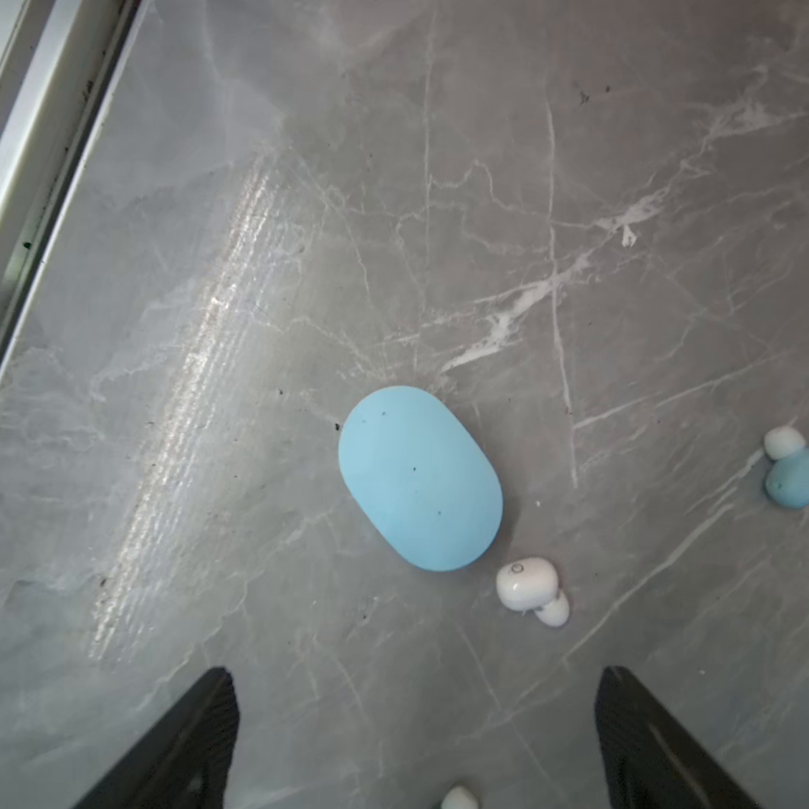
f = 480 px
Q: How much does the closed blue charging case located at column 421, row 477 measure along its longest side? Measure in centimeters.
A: About 5.9 cm.
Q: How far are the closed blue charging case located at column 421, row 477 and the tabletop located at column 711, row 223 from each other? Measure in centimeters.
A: My estimate is 14.8 cm.
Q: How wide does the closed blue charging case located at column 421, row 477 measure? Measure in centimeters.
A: Just about 4.0 cm.
